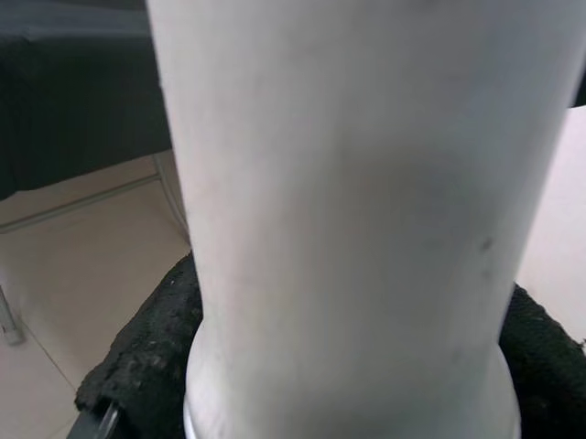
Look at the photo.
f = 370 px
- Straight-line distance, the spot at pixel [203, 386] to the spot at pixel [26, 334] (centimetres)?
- approx 92.7 centimetres
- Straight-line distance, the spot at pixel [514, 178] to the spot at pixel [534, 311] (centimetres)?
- approx 4.2 centimetres
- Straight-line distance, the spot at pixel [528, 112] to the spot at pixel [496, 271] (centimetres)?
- approx 2.9 centimetres
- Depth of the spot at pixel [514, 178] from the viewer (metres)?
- The spot at pixel [514, 178] sits about 0.098 metres away.
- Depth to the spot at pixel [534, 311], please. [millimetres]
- The camera is 70 millimetres from the spot at pixel [534, 311].
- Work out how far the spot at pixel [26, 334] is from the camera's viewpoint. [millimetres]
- Approximately 778 millimetres.
